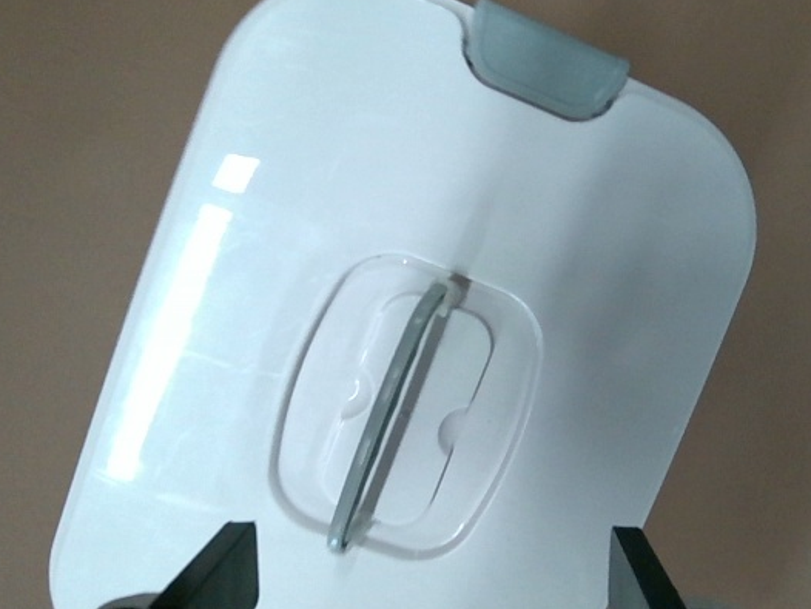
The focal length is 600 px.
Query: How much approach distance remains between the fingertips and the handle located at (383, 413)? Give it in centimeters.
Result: 9.0 centimeters
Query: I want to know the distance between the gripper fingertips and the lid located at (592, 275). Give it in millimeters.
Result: 143 millimeters
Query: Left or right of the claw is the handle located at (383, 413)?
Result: left
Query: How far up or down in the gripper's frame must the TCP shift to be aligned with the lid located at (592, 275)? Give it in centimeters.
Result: 7.0 centimeters up
